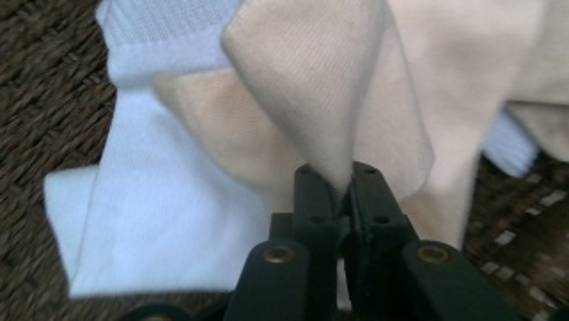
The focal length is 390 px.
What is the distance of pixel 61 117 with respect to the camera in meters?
0.149

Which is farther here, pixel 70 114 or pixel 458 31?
pixel 70 114

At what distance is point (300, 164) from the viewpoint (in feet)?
0.393

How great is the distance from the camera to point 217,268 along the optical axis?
146 mm

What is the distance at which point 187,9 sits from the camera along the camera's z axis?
0.134m

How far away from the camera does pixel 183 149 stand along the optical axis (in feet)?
0.481

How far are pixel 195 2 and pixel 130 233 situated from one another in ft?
0.279

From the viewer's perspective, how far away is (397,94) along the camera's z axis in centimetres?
10.5

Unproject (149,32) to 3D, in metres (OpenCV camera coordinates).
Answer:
(-0.046, -0.043, 0.133)

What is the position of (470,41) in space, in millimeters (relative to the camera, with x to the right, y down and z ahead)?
(60, -38, 122)

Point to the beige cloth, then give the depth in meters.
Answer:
(321, 70), 0.088 meters

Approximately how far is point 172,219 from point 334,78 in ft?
0.284

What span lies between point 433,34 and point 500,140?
68 mm

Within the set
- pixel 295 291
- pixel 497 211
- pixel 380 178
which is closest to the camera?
pixel 295 291

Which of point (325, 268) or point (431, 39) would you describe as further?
point (431, 39)

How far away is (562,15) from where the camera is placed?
0.141 meters

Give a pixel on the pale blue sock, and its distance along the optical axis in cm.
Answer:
(151, 213), 14.3 cm

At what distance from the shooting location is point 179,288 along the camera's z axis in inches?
5.76

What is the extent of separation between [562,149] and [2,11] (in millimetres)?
229
